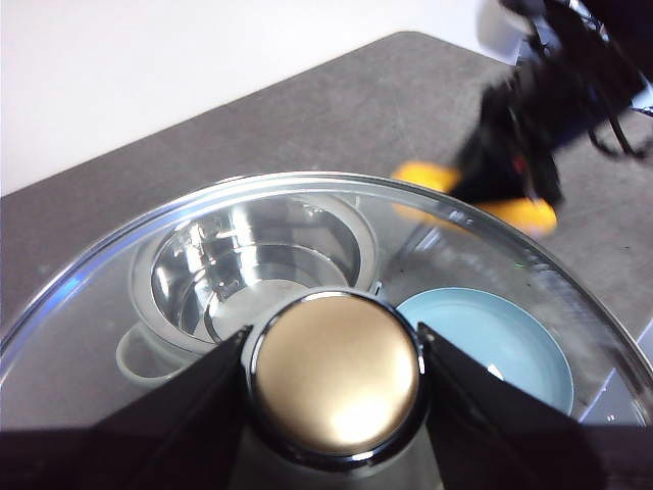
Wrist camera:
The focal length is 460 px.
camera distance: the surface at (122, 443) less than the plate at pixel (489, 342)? Yep
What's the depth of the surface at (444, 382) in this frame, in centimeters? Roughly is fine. 10 cm
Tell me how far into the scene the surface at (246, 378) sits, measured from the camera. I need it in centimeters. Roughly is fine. 10 cm
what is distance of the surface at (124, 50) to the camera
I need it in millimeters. 743 mm
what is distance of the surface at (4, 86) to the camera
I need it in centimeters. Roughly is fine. 65 cm
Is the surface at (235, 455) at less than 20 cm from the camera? Yep
